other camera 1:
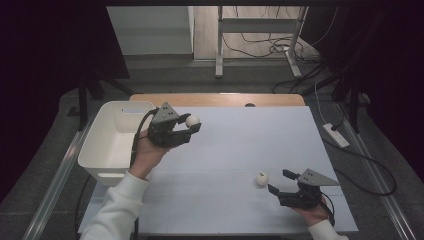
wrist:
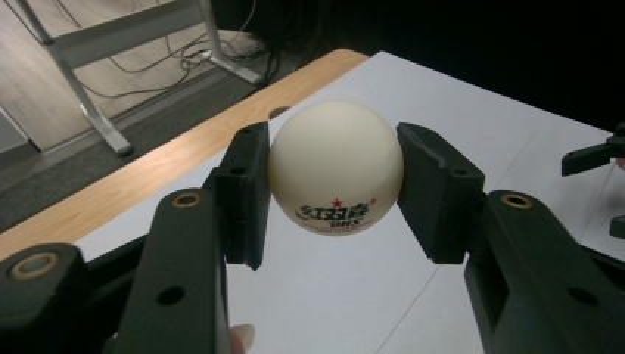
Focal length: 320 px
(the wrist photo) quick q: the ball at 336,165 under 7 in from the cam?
yes
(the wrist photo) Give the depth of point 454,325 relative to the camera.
10.7 in
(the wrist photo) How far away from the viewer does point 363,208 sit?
3.8 in
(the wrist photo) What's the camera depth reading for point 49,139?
58.9 in
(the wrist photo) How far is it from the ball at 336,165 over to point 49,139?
74.2 in
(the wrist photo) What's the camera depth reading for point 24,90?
71.1 in
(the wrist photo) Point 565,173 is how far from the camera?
12.4 in
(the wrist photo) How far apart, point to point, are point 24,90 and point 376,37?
77.8 in
